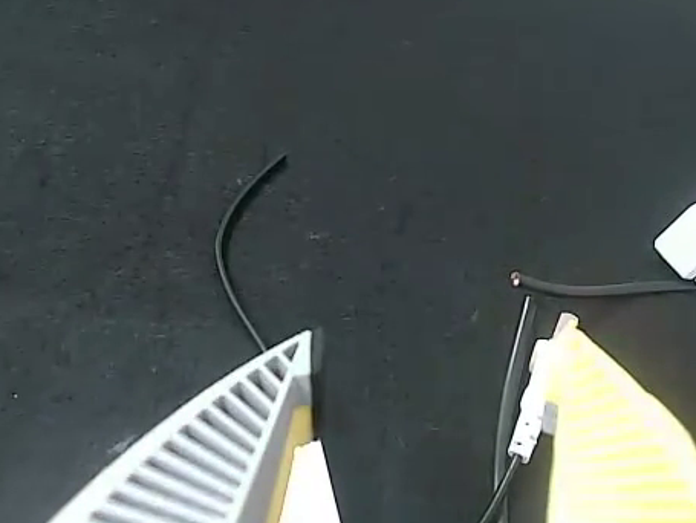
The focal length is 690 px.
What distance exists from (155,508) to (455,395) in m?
0.165

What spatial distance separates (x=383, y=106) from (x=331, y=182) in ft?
0.171

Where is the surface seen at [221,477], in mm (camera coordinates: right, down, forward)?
(-17, 28, 93)

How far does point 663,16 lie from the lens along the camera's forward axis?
14.34 inches

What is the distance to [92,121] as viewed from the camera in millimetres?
301

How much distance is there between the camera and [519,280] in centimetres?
26.7

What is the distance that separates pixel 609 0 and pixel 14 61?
0.994ft

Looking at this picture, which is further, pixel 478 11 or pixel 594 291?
pixel 478 11

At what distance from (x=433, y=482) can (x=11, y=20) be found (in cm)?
28.9

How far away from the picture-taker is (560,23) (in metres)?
0.357

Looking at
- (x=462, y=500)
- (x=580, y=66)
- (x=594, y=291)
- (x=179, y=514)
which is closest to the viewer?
(x=179, y=514)

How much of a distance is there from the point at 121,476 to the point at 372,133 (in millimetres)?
235

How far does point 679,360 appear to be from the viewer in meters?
0.253

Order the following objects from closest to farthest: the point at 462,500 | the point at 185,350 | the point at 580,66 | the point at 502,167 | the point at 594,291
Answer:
the point at 462,500 < the point at 185,350 < the point at 594,291 < the point at 502,167 < the point at 580,66

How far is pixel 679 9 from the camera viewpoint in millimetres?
369

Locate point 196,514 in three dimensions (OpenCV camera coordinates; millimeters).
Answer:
(-18, 31, 87)

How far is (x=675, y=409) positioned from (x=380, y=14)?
23.1 centimetres

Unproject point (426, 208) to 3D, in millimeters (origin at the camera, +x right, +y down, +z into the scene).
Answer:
(32, -22, 285)

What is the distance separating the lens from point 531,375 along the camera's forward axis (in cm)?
24.1

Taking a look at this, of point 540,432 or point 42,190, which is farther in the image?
point 42,190

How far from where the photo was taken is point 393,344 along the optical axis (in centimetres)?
25.0

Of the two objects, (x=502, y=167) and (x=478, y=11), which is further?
(x=478, y=11)

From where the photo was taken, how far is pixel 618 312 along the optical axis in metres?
0.262
